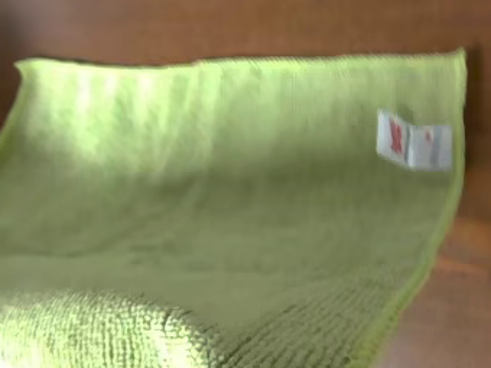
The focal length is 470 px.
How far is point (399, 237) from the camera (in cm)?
21.8
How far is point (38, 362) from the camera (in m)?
0.154
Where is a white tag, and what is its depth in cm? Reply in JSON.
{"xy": [413, 146], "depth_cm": 22.2}
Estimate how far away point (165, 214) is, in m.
0.273
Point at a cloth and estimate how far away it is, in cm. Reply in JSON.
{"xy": [182, 238], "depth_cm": 25.7}
